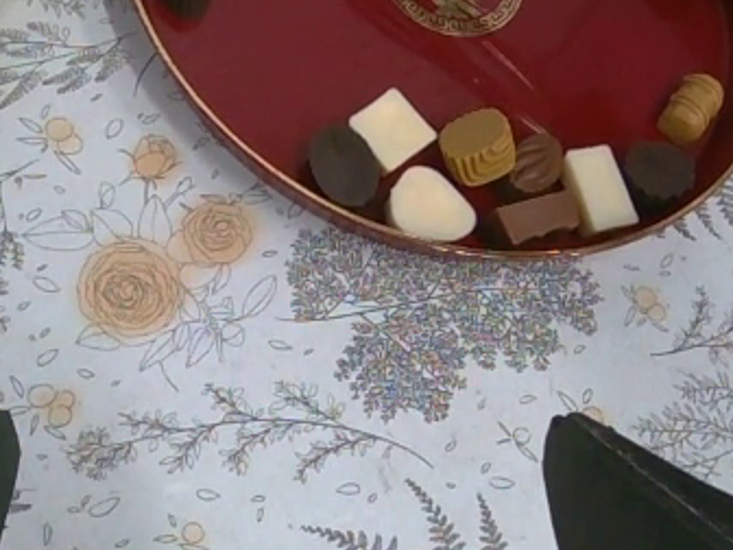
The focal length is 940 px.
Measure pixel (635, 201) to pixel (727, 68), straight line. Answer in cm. 9.9 centimeters
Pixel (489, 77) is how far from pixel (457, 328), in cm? 11.7 centimeters
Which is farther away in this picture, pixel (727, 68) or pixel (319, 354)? pixel (727, 68)
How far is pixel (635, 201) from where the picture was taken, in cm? 40.1 centimeters
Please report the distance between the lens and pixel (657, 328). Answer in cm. 39.9 centimeters
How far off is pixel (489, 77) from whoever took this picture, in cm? 41.8 centimeters
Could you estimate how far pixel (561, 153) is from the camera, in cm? 39.6 centimeters
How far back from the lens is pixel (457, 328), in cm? 37.5 centimeters
